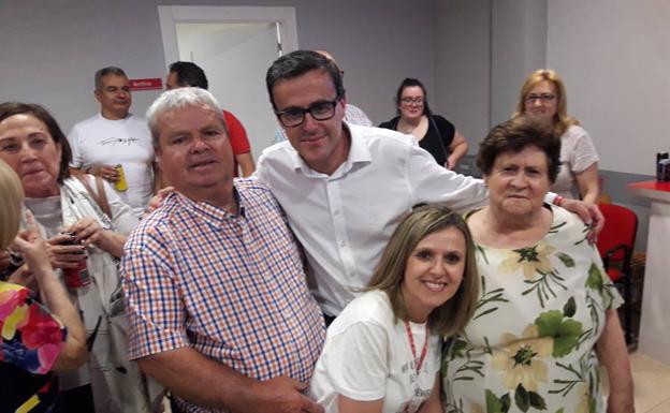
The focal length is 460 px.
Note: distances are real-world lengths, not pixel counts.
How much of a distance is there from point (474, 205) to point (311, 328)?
724 millimetres

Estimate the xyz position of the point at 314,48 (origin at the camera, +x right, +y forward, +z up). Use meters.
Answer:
(-0.20, 4.47, 1.55)

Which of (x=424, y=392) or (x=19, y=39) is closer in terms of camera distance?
(x=424, y=392)

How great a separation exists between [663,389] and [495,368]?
81.1 inches

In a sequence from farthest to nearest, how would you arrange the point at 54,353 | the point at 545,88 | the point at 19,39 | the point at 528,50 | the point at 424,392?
the point at 528,50 > the point at 19,39 > the point at 545,88 > the point at 424,392 > the point at 54,353

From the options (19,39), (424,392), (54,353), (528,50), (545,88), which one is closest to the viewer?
(54,353)

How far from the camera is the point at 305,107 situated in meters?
1.35

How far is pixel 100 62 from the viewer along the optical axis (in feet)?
11.7

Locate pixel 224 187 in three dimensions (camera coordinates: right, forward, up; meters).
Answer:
(-0.32, 1.31, 0.06)

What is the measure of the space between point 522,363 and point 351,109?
83.1 inches

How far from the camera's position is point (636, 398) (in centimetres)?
262

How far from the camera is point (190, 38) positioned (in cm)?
643

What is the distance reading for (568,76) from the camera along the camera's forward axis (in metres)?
3.90

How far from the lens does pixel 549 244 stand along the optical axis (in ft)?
4.57

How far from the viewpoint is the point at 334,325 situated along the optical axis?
4.15ft

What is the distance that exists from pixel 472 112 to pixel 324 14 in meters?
1.83

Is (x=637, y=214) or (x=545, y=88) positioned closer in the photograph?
(x=545, y=88)

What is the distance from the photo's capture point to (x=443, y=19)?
16.4 feet

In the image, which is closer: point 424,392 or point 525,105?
point 424,392

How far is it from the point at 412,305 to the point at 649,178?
10.0 feet

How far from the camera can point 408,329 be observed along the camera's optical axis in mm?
1268

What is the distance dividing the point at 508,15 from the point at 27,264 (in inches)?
163

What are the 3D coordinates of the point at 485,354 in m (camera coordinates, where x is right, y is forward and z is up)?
(0.44, 1.35, -0.44)
